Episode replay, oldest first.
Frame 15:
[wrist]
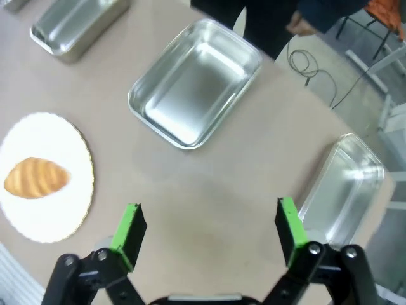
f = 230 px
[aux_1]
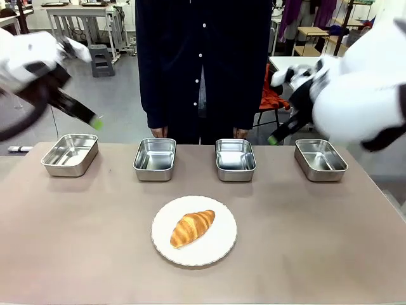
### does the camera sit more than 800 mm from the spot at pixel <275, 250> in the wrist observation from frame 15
no

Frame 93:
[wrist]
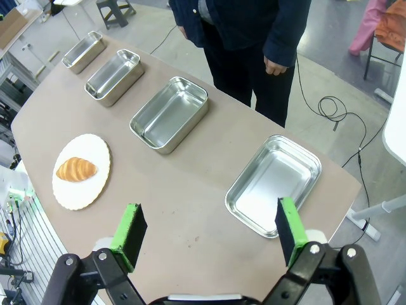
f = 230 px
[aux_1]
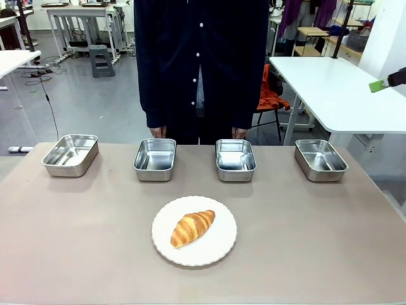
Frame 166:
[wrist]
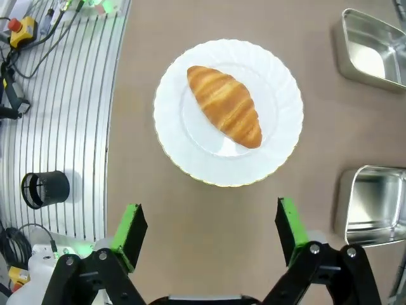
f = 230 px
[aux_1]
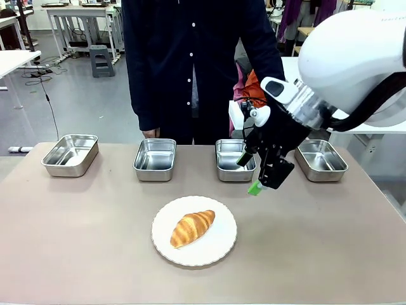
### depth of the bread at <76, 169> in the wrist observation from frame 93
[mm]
Somewhere near 551 mm.

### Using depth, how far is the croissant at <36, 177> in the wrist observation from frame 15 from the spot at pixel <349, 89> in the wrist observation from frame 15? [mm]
1719 mm or so.

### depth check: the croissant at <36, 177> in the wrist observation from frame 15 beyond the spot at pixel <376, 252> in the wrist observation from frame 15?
no

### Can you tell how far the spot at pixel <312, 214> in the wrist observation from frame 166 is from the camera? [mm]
About 295 mm.

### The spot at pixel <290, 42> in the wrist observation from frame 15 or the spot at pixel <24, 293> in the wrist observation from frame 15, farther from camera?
The spot at pixel <290, 42> in the wrist observation from frame 15, it's more distant.

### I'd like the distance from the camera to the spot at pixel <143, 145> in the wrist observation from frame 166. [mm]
The spot at pixel <143, 145> in the wrist observation from frame 166 sits about 356 mm away.

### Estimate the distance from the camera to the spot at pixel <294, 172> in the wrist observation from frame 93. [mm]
454 mm, roughly.

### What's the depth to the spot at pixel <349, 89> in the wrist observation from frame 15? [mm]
Maybe 1317 mm.

